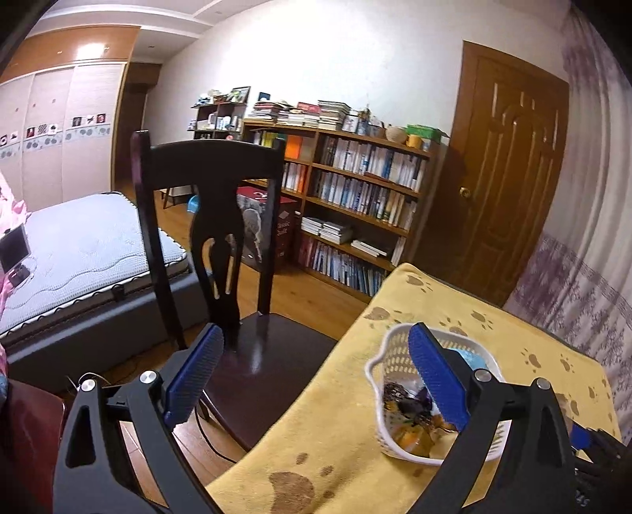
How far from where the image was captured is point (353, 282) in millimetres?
1800

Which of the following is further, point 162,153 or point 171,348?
point 171,348

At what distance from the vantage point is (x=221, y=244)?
569mm

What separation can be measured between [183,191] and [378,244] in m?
2.688

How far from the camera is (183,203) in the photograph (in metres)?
2.942

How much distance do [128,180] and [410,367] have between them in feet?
15.491

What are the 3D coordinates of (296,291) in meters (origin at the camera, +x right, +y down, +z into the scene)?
(-0.123, 0.227, 1.727)

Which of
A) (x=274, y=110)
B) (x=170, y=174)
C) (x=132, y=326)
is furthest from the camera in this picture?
(x=274, y=110)

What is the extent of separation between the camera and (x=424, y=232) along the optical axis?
159.3cm

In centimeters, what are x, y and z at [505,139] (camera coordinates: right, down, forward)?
(125.9, -78.6, 107.3)

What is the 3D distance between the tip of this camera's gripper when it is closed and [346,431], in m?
0.151

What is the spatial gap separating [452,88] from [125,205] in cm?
260.5

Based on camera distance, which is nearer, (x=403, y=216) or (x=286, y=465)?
(x=286, y=465)

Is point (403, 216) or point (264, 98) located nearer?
point (403, 216)

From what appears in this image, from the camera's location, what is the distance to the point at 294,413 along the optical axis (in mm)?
202

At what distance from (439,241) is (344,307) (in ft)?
2.689

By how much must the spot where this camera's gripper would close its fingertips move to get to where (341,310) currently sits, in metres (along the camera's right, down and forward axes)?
(0.187, 0.311, 1.497)

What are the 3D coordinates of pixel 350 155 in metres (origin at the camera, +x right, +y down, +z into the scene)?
(0.255, -0.713, 1.564)

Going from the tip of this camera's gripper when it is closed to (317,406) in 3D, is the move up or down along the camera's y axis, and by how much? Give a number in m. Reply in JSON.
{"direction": "down", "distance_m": 0.114}

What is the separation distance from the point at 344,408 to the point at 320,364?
44.7 cm

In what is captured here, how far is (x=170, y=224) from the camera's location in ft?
7.516

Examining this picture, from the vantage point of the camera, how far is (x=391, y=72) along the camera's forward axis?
4.379 feet

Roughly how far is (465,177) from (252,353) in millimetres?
1588

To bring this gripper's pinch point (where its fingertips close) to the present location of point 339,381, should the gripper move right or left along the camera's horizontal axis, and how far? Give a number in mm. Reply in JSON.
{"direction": "right", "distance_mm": 28}

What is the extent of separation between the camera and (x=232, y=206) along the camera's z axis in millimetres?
559

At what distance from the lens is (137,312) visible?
820mm

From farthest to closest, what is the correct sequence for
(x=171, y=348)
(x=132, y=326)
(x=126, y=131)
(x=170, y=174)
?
(x=126, y=131)
(x=171, y=348)
(x=132, y=326)
(x=170, y=174)
